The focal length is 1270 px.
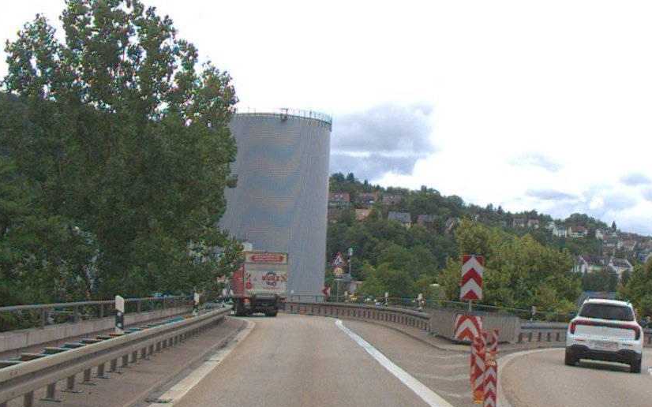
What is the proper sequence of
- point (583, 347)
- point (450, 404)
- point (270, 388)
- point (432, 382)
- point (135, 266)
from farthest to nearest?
point (135, 266) > point (583, 347) > point (432, 382) > point (270, 388) > point (450, 404)

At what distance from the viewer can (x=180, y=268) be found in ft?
150

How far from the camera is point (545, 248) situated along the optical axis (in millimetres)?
63353

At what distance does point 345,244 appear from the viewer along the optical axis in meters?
74.1

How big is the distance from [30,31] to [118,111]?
4.22 m

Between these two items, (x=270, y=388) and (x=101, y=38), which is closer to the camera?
(x=270, y=388)

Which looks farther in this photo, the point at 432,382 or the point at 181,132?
the point at 181,132

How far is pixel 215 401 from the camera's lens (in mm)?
17148

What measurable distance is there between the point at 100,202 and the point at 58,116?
4.79 m

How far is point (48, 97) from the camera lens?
4533 centimetres

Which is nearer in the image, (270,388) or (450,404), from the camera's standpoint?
(450,404)

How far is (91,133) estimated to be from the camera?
4703 centimetres

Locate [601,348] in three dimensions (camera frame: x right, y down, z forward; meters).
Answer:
(6.53, 3.27, 30.10)

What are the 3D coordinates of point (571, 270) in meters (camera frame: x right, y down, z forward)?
(12.33, 3.19, 63.82)

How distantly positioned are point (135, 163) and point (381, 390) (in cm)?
2698

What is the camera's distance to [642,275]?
7298cm

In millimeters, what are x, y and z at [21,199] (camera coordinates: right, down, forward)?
(-10490, -101, 43968)

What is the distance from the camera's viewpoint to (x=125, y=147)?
168 feet

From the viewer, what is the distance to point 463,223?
2543 inches

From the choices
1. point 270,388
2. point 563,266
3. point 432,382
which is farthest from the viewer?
point 563,266

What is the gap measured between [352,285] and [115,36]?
1186 inches

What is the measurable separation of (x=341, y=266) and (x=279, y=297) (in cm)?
489

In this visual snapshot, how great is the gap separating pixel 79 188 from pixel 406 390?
27.4m
